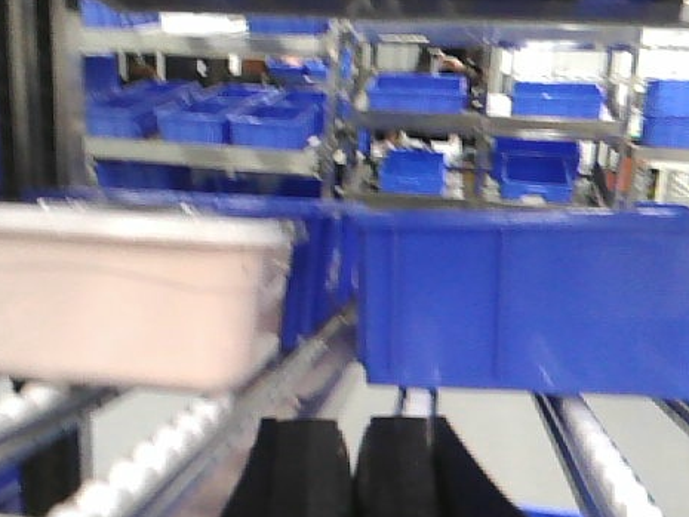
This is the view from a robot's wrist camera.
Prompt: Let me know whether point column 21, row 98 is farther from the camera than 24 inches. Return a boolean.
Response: True

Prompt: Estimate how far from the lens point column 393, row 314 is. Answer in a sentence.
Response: The distance between the lens and point column 393, row 314 is 26.8 inches.

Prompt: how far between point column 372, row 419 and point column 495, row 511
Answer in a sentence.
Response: The Euclidean distance from point column 372, row 419 to point column 495, row 511 measures 1.1 inches.

